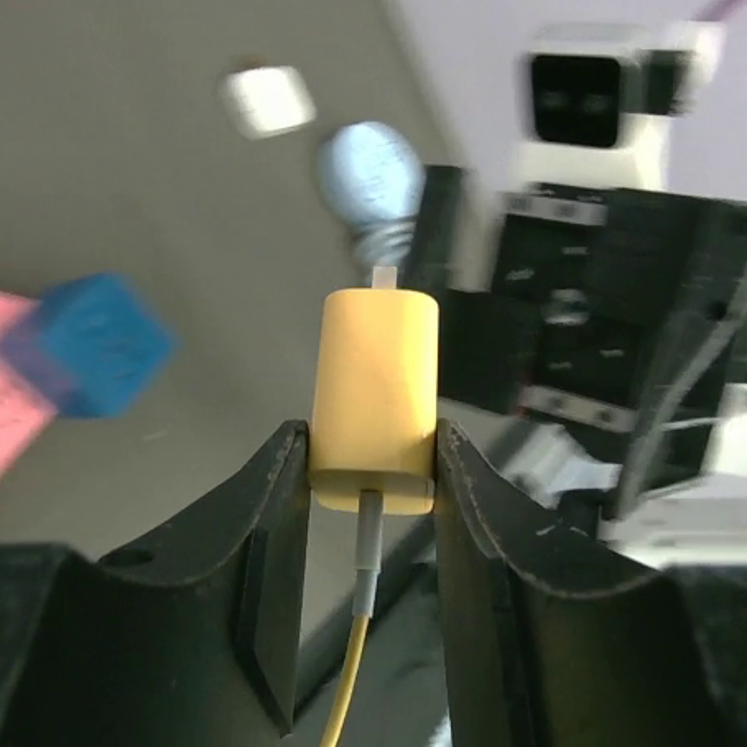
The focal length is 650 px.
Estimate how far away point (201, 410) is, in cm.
46.9
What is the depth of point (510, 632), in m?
0.07
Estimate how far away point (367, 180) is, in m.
0.60
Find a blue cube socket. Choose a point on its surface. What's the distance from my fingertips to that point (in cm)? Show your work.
Where the fingertips would meet: pixel (371, 436), depth: about 14.9 cm
Blue cube socket: pixel (89, 347), depth: about 33.0 cm
Forward = object depth - fingertip depth = 33.0 - 14.9 = 18.1 cm
Right of the fingertips: about -14.4 cm
Down from the fingertips: about -2.2 cm
Total distance = sqrt(forward^2 + right^2 + down^2) = sqrt(18.1^2 + (-14.4)^2 + (-2.2)^2) = 23.2 cm
